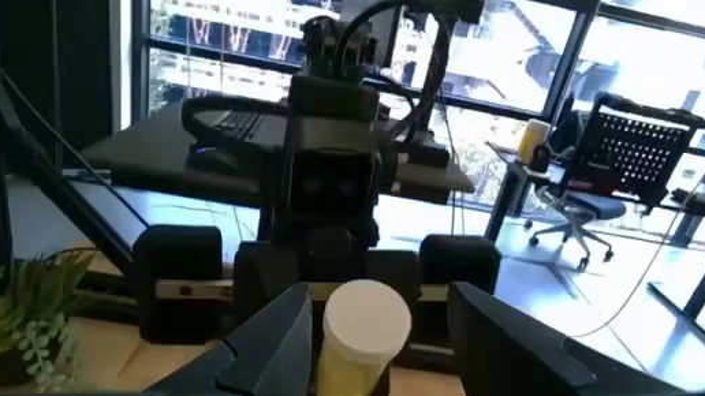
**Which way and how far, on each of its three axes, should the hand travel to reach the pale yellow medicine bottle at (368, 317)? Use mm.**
Travel 4 mm to the left, 14 mm down and 14 mm forward.

